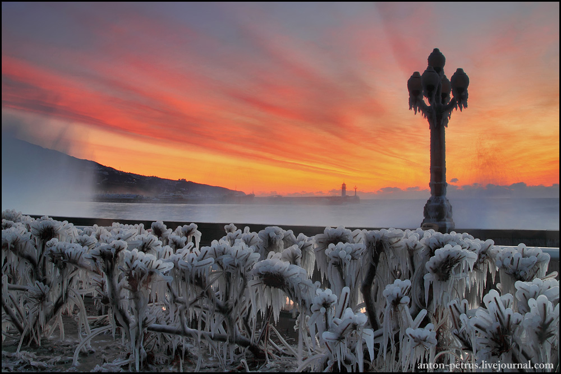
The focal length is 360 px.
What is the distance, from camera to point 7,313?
9.14 ft

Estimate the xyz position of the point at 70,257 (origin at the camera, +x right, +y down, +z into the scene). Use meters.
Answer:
(-1.47, 0.50, 2.55)

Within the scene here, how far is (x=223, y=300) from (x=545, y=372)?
5.49ft

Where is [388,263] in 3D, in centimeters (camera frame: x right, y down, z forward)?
(71, 50, 238)

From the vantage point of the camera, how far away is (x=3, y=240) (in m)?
2.83

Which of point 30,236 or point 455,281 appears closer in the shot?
point 455,281

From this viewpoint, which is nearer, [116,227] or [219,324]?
[219,324]

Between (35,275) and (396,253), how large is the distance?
2.71 meters

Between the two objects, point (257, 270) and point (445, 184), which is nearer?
point (257, 270)

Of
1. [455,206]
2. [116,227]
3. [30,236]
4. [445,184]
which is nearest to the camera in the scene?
[30,236]

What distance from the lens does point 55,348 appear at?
271 cm

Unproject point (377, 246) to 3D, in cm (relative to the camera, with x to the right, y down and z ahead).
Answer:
(63, 39, 237)

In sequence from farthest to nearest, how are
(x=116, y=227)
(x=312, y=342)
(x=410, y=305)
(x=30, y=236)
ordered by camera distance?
1. (x=116, y=227)
2. (x=30, y=236)
3. (x=410, y=305)
4. (x=312, y=342)

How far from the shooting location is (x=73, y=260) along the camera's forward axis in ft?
8.43

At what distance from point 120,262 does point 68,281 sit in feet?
2.33

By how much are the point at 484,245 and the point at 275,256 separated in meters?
1.34

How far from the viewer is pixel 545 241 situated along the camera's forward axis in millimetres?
5672

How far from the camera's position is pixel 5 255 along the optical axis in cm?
288

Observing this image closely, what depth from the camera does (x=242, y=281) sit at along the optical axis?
7.39ft

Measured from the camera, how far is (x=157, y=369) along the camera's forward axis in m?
2.32

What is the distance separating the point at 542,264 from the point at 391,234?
860mm

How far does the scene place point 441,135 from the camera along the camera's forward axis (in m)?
6.06

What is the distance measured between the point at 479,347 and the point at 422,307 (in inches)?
23.3
